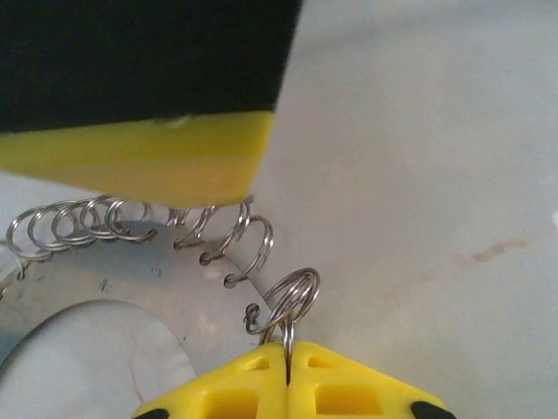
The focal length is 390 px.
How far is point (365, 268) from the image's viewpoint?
111 mm

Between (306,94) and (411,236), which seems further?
(306,94)

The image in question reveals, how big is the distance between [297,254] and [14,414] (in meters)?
0.107

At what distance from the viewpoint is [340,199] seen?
0.403 ft

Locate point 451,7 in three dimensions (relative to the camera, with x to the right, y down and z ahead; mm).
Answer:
(62, -73, 141)

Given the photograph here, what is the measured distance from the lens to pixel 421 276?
0.106 m

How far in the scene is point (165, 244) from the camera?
13.5 centimetres

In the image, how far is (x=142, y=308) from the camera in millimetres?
128

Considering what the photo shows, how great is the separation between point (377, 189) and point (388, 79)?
43 millimetres

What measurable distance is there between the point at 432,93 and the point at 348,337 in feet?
0.273

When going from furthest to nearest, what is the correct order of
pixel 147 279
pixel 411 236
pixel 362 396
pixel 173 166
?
pixel 147 279 → pixel 411 236 → pixel 362 396 → pixel 173 166

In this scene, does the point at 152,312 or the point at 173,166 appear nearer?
the point at 173,166

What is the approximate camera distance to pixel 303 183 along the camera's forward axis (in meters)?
0.129

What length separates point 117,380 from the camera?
0.119m

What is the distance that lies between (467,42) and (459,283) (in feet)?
0.277

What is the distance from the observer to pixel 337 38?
151 mm

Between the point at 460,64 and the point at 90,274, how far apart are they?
14.7 centimetres

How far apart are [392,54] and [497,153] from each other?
0.171 ft

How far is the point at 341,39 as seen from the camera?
150mm

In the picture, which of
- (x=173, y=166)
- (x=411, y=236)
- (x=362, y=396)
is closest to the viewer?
(x=173, y=166)

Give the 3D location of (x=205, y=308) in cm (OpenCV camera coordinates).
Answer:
(-2.3, 3.1, 12.1)

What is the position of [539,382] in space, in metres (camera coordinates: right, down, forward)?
(0.061, 0.041, 0.089)

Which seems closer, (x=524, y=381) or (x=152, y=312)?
(x=524, y=381)
